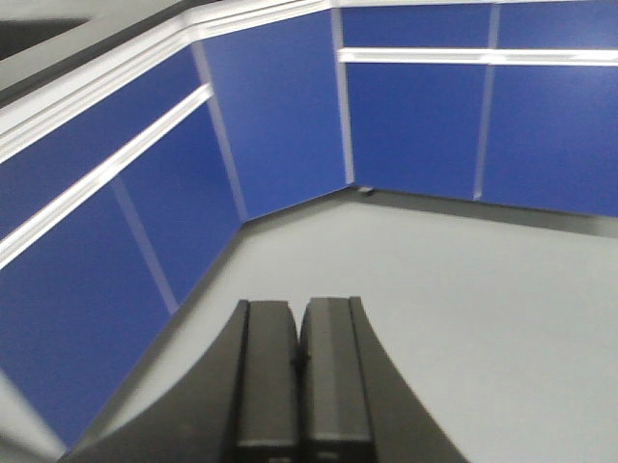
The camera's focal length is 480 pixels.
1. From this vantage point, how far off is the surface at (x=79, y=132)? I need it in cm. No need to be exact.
87 centimetres
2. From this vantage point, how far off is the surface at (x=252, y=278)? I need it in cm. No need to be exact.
140 centimetres
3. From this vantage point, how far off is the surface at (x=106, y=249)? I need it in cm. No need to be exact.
97 centimetres
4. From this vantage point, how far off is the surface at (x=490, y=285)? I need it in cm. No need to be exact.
127 centimetres
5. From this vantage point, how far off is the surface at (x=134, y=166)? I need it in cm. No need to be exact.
101 centimetres
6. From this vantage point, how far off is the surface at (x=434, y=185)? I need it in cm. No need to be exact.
146 centimetres
